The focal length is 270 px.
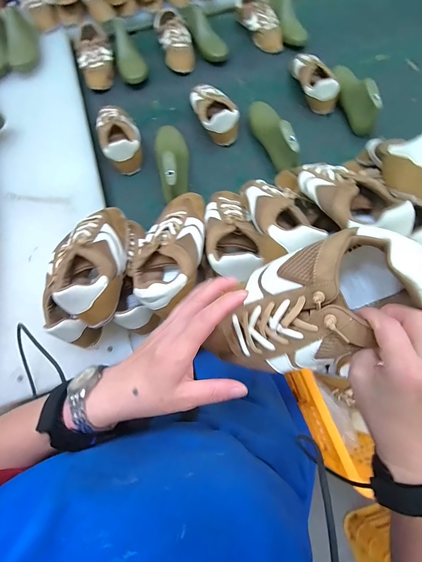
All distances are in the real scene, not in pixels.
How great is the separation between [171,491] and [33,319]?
47.3cm

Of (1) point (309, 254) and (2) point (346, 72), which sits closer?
(1) point (309, 254)

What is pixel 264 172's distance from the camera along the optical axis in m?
0.69

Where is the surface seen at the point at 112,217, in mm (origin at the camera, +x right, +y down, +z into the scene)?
(-178, -115, 482)

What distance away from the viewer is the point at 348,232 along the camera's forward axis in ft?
0.76

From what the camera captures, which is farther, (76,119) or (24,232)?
(76,119)

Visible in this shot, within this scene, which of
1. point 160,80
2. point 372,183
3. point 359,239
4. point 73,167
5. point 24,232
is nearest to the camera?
point 359,239

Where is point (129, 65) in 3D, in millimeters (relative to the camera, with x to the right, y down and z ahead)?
(-246, -654, 809)

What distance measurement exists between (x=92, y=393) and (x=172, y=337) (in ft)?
0.28

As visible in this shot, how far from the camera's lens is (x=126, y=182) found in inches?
27.56

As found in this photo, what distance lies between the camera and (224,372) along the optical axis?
501 mm

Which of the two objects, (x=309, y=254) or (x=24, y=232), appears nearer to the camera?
(x=309, y=254)

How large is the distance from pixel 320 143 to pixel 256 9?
1.707ft

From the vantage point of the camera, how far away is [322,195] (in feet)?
1.22

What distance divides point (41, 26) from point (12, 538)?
1.27 m

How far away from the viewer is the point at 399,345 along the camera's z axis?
0.649 ft

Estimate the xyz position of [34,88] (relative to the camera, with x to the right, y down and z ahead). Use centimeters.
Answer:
(-49.7, -54.4, 75.3)

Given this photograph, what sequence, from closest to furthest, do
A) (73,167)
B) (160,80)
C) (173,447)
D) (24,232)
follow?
1. (173,447)
2. (24,232)
3. (73,167)
4. (160,80)

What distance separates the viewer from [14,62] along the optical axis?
0.77 m

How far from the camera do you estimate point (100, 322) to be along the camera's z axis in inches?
15.71

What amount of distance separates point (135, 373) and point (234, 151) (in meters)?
0.66

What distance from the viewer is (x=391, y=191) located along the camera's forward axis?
36.1 centimetres

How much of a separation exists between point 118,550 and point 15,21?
4.091 ft
